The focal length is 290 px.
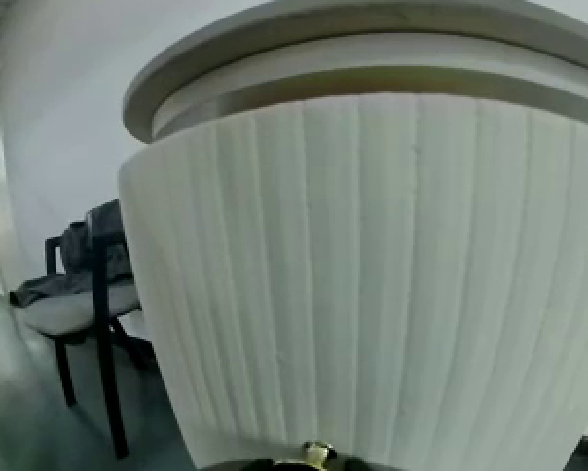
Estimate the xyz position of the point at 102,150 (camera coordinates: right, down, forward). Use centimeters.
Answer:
(-79.0, -38.7, 114.7)

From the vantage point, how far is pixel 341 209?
7.9 cm

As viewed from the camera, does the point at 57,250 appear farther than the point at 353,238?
Yes

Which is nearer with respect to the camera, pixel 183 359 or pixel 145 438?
pixel 183 359

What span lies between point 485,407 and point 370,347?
0.046 metres

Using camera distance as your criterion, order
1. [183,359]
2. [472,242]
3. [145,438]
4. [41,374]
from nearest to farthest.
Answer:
[472,242] < [183,359] < [145,438] < [41,374]

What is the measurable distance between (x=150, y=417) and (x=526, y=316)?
109.7 centimetres

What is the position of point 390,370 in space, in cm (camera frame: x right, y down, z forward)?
(3.0, 4.0, 7.9)

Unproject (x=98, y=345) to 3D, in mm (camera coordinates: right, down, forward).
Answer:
(-508, 253, 639)

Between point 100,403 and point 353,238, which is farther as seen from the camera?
point 100,403

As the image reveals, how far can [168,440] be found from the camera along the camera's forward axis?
27.92 inches

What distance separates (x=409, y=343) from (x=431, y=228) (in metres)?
0.033

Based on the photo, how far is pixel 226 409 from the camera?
99 mm

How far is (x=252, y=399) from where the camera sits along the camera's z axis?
0.095 metres

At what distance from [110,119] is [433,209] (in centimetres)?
137.0

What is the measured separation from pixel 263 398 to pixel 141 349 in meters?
1.382

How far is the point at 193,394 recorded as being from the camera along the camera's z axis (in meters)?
0.106

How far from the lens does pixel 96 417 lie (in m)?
0.799

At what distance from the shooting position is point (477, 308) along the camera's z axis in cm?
7.1

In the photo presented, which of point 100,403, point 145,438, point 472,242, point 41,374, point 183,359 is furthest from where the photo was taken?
point 41,374

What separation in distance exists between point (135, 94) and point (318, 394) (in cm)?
19.4

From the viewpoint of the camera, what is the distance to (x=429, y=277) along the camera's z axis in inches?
2.89

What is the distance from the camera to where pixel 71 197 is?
1303 millimetres
